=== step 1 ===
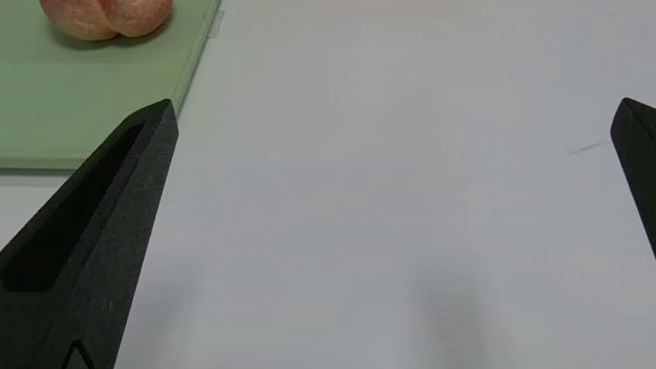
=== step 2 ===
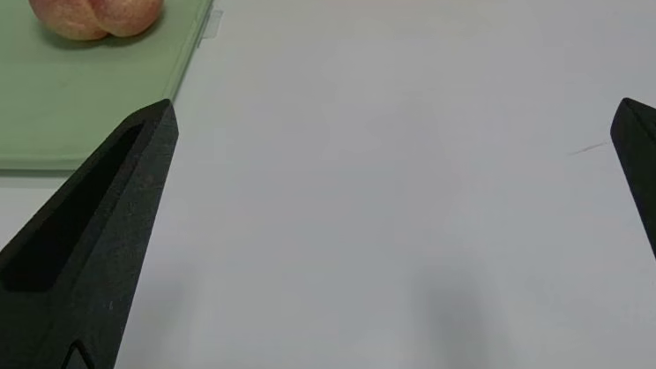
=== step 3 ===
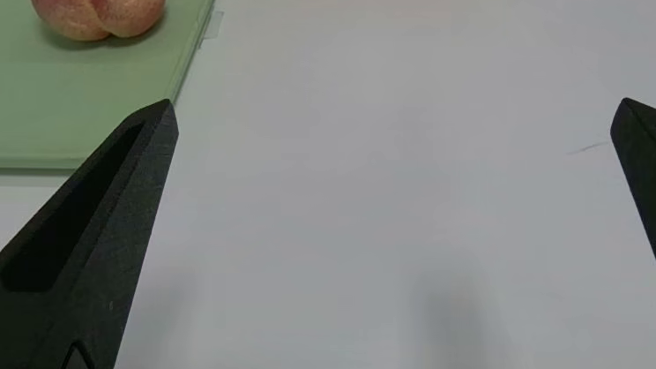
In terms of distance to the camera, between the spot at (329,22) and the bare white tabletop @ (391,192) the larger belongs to the spot at (329,22).
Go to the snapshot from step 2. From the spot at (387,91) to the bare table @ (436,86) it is 2.6 centimeters.
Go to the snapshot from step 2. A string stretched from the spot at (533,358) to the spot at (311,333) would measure 7.6 centimeters.
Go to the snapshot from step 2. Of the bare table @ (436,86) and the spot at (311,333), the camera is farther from the bare table @ (436,86).
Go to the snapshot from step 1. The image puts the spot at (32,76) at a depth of 31.0 centimeters.
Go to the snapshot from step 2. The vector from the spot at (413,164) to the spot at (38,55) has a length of 22.0 centimeters.
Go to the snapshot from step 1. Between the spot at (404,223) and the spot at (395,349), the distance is 5.6 centimeters.
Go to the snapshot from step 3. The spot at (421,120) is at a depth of 28.2 centimeters.
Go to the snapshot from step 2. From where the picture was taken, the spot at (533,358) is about 19.6 centimeters away.
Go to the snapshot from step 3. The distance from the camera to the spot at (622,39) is 32.8 centimeters.
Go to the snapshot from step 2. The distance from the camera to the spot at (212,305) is 21.3 centimeters.
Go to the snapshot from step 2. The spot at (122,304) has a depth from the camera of 9.4 centimeters.
